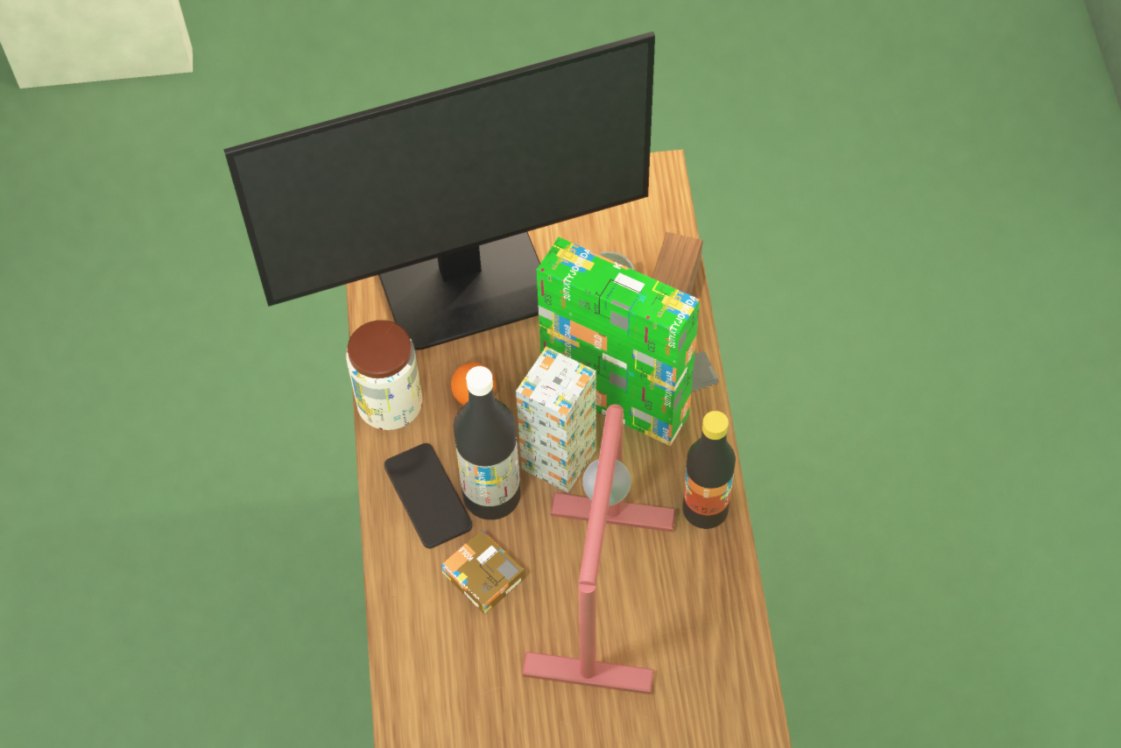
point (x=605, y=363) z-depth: 2.34 m
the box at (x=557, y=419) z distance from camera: 2.24 m
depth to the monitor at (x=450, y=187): 2.36 m
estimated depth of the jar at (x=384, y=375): 2.33 m
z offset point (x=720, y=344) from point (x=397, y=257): 0.86 m
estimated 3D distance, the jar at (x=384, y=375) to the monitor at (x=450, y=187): 0.26 m
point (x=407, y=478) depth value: 2.41 m
